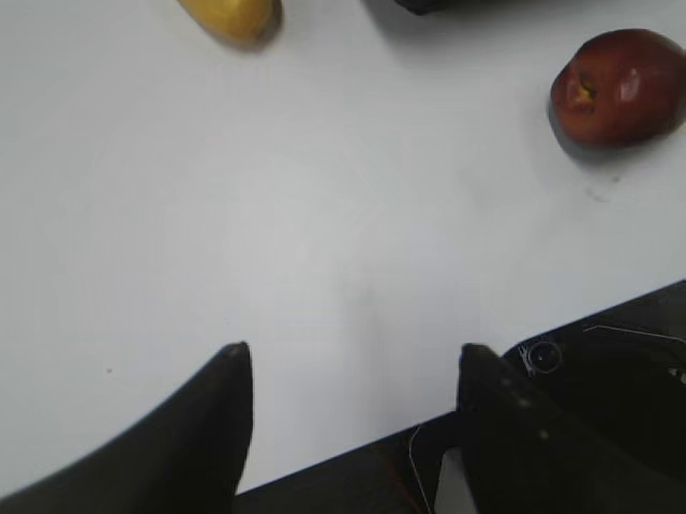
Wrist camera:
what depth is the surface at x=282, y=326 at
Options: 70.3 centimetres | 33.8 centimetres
33.8 centimetres
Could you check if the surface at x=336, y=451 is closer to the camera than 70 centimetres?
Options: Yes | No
Yes
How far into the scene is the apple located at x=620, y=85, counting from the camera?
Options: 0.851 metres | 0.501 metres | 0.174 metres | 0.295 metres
0.295 metres
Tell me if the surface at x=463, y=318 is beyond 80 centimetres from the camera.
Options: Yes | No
No
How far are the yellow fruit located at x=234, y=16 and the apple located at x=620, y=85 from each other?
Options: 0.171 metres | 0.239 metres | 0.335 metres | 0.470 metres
0.239 metres
